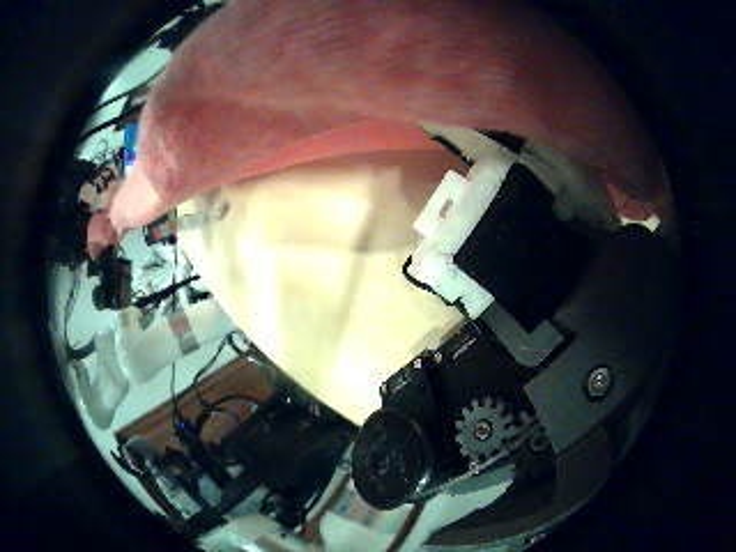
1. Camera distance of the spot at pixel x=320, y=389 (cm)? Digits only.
19.0
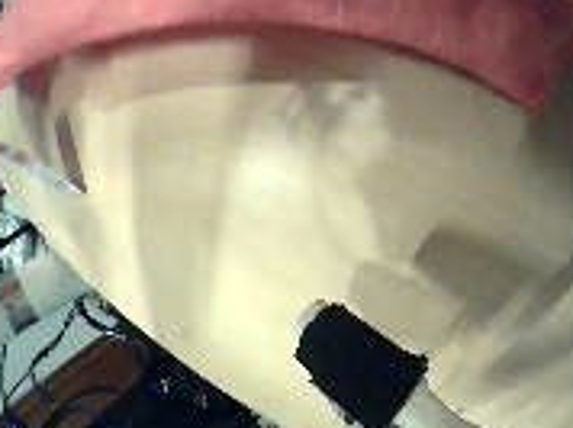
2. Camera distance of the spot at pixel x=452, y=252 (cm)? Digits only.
8.6
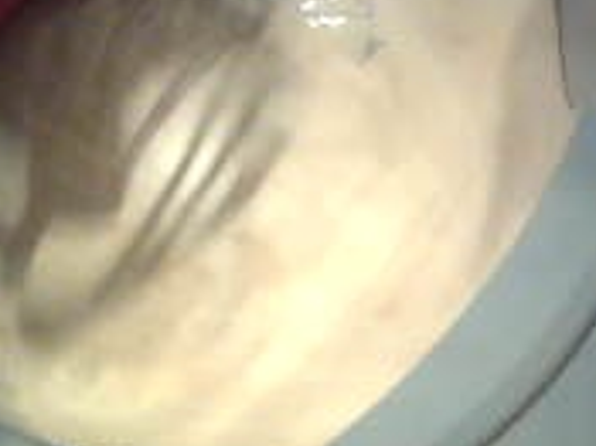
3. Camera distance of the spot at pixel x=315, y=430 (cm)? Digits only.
23.4
